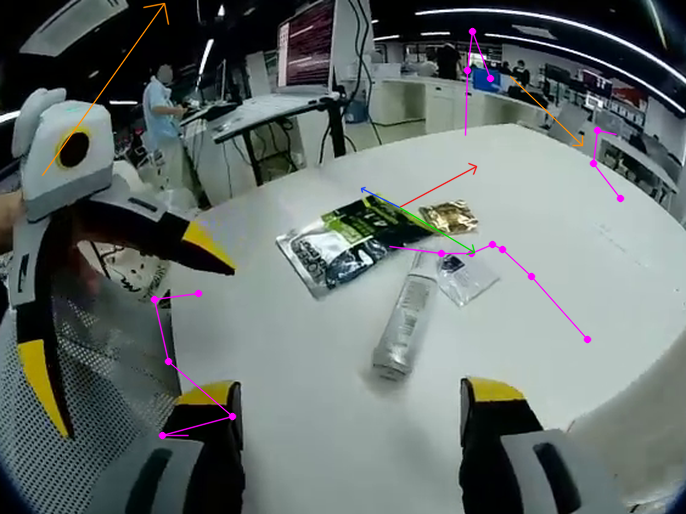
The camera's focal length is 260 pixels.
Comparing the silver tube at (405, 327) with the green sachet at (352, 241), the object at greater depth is the green sachet.
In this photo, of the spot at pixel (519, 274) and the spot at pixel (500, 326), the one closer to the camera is the spot at pixel (500, 326).
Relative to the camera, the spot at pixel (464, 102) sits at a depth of 2.03 m.
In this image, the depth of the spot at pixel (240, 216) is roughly 0.38 m.
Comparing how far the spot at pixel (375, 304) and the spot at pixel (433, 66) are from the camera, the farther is the spot at pixel (433, 66).
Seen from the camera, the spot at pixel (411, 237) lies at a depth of 0.29 m.
